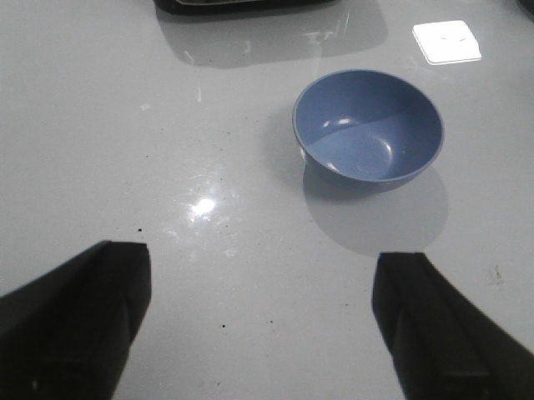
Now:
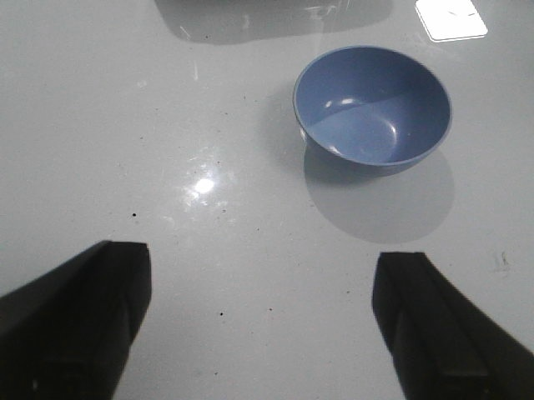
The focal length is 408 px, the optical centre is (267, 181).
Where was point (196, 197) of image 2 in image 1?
[199, 212]
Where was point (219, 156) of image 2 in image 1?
[221, 173]
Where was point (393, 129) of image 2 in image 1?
[388, 147]
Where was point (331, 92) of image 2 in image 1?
[329, 113]
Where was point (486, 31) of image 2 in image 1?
[479, 54]
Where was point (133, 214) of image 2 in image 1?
[139, 229]
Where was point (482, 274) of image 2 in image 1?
[477, 287]
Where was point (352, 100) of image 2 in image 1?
[349, 120]
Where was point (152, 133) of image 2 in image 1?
[157, 152]
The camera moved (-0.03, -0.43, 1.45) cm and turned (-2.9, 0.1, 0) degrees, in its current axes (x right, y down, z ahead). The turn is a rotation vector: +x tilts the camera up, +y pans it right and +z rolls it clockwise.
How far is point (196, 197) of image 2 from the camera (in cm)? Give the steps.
Same point in image 1: (199, 212)
Lens distortion: small
Corrected for the turn = (199, 212) rotated by (2.9, -0.1, 0) degrees = (198, 191)
Parallax in y = 191 - 197 = -6 px, too small to triangulate
Estimated depth ~ 36.7 cm
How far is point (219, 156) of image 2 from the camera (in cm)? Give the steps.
Same point in image 1: (221, 173)
Lens distortion: small
Corrected for the turn = (221, 173) rotated by (2.9, -0.1, 0) degrees = (220, 152)
Parallax in y = 152 - 156 = -4 px, too small to triangulate
Estimated depth ~ 39.1 cm
